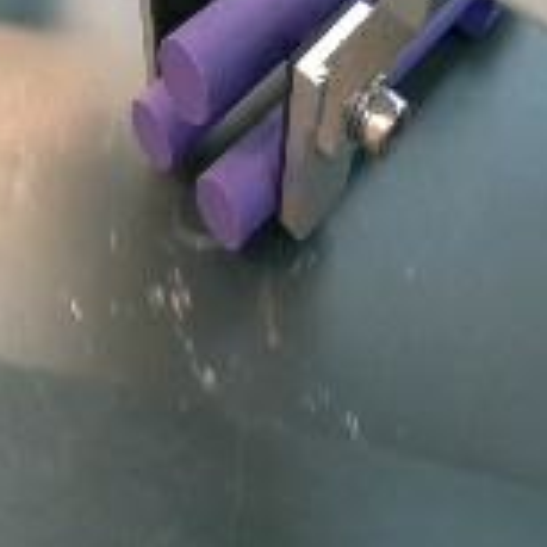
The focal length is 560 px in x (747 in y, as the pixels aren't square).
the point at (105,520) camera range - 0.079 m
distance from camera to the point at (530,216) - 0.166 m
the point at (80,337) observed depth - 0.129 m
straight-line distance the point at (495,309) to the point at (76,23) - 0.141 m
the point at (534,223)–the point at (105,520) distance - 0.135 m
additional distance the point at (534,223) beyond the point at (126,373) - 0.037 m
